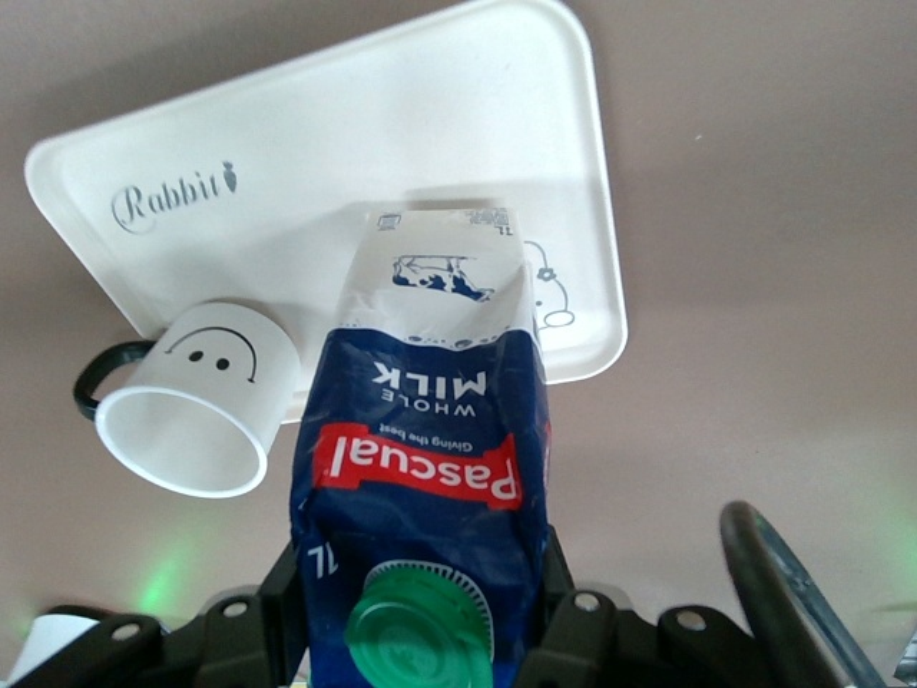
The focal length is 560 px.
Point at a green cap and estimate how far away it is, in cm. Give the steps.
Pixel: (416, 638)
Edges: (347, 624), (489, 624)
Size in the image = 489 − 347 = 142 px
True size ≈ 3.1 cm
Distance from the camera = focal length × true size / size in the image = 560 × 3.1 / 142 = 12.2 cm
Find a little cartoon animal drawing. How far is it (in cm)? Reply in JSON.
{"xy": [548, 295], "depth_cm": 33.0}
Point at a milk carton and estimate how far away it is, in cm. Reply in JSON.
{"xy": [421, 473], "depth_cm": 13.8}
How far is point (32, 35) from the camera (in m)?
0.266
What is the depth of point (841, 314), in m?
0.325
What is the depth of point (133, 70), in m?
0.272
